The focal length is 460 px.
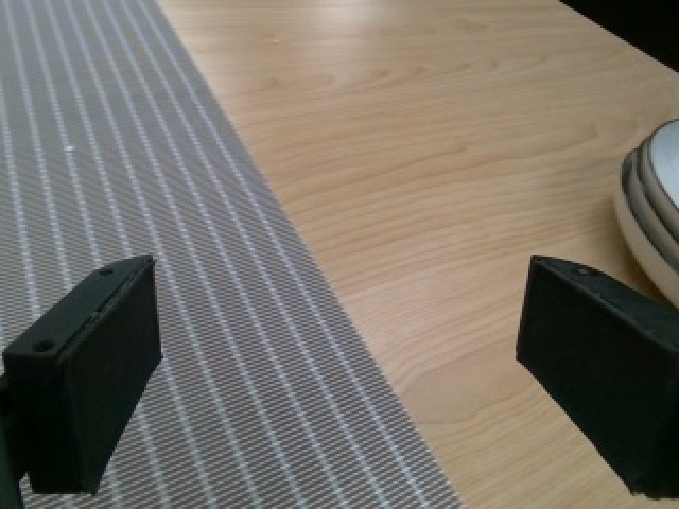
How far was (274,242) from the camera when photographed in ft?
0.70

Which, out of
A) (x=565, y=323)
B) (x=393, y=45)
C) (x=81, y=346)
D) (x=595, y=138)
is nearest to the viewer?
(x=81, y=346)

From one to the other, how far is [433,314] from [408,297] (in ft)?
0.04

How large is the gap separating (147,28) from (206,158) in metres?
0.14

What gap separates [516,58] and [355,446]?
38.7 cm

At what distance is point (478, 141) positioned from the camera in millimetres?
316

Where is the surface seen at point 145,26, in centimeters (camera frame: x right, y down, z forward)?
(-13.7, -16.1, 31.2)

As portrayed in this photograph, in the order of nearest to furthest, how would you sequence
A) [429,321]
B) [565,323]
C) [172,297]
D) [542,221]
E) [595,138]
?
[565,323], [172,297], [429,321], [542,221], [595,138]

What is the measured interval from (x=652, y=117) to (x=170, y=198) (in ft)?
1.31

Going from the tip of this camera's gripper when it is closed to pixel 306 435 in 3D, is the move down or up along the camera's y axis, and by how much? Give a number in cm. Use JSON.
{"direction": "down", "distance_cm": 5.6}

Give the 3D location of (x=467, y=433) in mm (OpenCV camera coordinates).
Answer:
(48, 68, 177)

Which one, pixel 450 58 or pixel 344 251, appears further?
pixel 450 58

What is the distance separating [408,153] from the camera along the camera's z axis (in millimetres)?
287

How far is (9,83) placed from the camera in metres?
0.24

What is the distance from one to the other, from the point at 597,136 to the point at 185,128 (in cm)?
29.9

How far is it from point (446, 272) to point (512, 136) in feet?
0.49

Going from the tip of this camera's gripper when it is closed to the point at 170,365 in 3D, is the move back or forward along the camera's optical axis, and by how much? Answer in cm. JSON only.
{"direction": "forward", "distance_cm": 4.9}

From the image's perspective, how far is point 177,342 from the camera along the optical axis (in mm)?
169

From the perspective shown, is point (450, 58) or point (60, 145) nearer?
point (60, 145)

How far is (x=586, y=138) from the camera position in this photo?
1.163 ft

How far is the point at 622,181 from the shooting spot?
0.855ft

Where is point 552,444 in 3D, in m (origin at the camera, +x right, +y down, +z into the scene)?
(0.082, 0.073, 0.184)

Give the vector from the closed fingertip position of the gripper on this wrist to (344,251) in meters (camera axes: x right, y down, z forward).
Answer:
(0.002, -0.009, 0.108)

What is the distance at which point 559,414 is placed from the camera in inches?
7.62

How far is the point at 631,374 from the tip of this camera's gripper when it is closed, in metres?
0.06

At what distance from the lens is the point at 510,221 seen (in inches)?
10.53

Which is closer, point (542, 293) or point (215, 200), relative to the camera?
point (542, 293)
